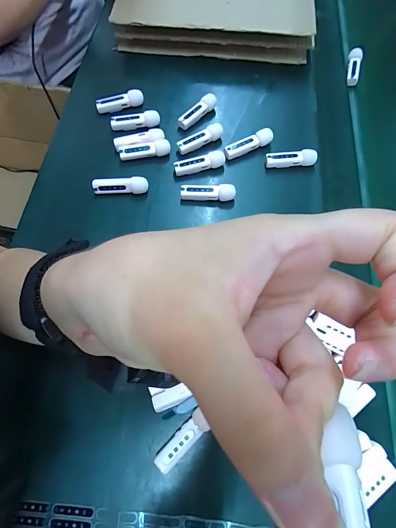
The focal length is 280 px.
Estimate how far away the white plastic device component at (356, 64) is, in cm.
43.2
